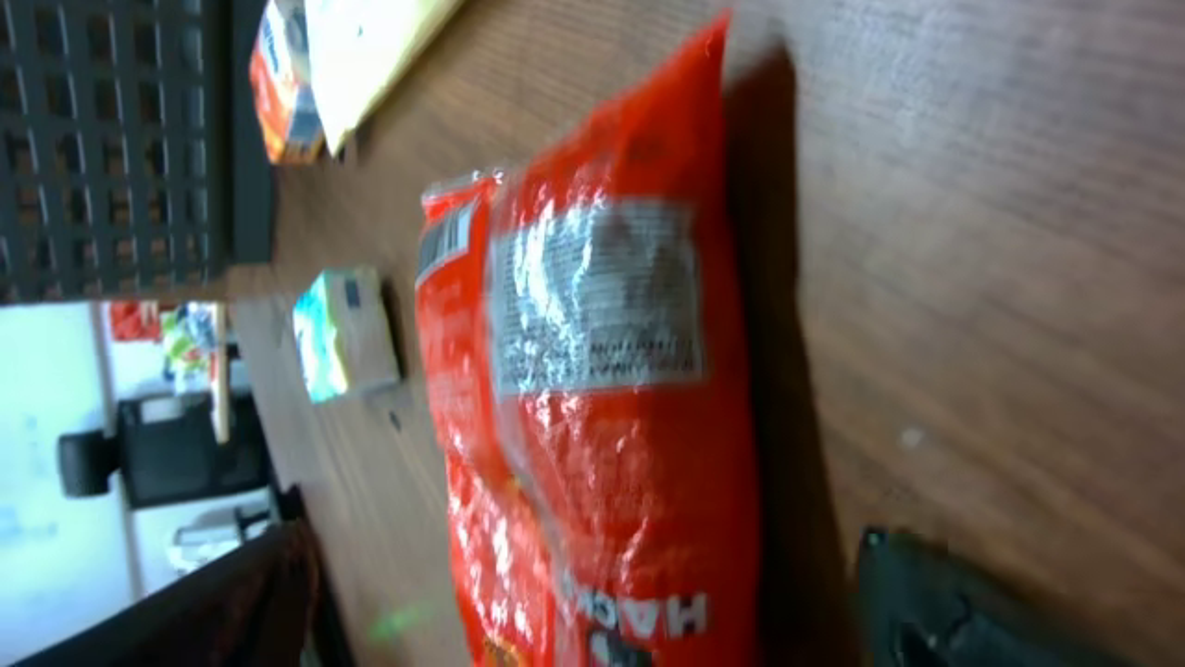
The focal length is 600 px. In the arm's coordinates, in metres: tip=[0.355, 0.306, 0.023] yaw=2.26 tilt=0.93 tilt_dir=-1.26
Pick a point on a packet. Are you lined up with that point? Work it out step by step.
Packet: at (611, 408)
Spot straight below the gripper: (609, 543)
Gap right in the picture ≈ -0.003 m
Gap up in the picture ≈ 0.022 m
Picture right, in the arm's axes = (cos(yaw), sin(yaw)) = (cos(2.26), sin(2.26)) = (-0.636, 0.772)
Picture up, in the arm's axes = (-sin(yaw), cos(yaw)) = (-0.772, -0.636)
Move = gap right · picture right + gap up · picture up = -0.003 · (-0.636, 0.772) + 0.022 · (-0.772, -0.636) = (-0.015, -0.016) m
New position = tip + move = (0.355, 0.306) + (-0.015, -0.016) = (0.340, 0.290) m
Length of the move = √((-0.015)² + (-0.016)²) = 0.022 m
Lined up (within 0.02 m)? 0.022 ≥ 0.02, so no
